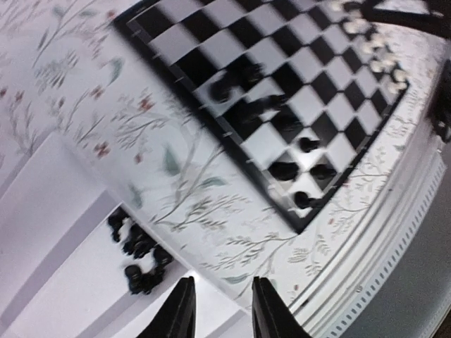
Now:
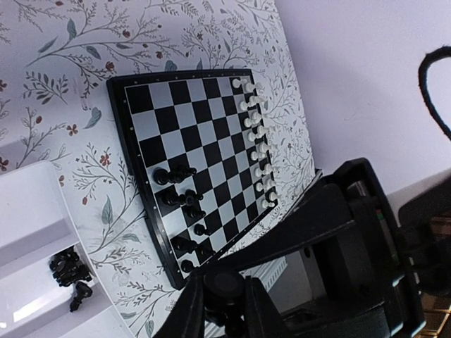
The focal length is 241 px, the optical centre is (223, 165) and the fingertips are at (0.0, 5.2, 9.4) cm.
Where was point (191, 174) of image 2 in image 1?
[265, 76]
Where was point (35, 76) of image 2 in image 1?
[44, 69]
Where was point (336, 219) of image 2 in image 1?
out of view
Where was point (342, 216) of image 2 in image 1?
out of view
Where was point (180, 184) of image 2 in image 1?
[254, 91]
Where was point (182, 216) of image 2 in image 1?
[272, 133]
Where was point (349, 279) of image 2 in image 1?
out of view
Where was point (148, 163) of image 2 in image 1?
[195, 83]
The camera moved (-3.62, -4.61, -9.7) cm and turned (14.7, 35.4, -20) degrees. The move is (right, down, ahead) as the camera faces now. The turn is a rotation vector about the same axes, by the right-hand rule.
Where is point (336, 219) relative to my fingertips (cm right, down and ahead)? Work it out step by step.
Same point in image 1: out of view, so can't triangulate
Estimated depth: about 9.5 cm
Right of the camera: about 4.9 cm
Down from the camera: about 2.3 cm
From the fingertips = (right, down, depth) - fingertips = (4.9, 2.3, 9.5) - (0.0, 5.2, 9.4) = (4.9, -2.9, 0.1) cm
Is that point where the fingertips would close? no
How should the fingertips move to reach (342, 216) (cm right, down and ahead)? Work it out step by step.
Same point in image 1: out of view, so can't triangulate
Estimated depth: about 9.5 cm
Right of the camera: about 5.2 cm
Down from the camera: about 2.2 cm
From the fingertips = (right, down, depth) - fingertips = (5.2, 2.2, 9.5) - (0.0, 5.2, 9.4) = (5.2, -3.0, 0.1) cm
Is that point where the fingertips would close? no
